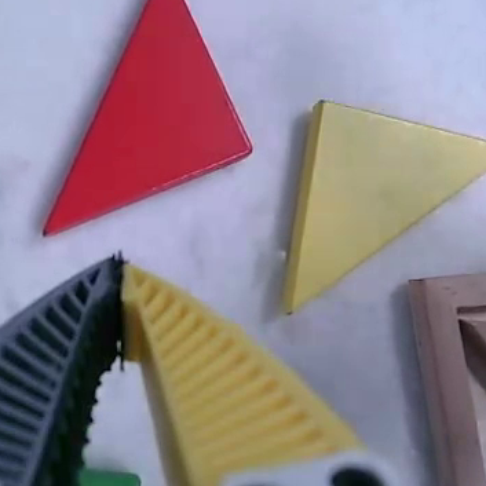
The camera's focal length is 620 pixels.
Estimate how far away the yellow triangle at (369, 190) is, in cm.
18.6
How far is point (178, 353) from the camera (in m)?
0.10
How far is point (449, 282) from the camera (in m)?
0.19
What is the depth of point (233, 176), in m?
0.19
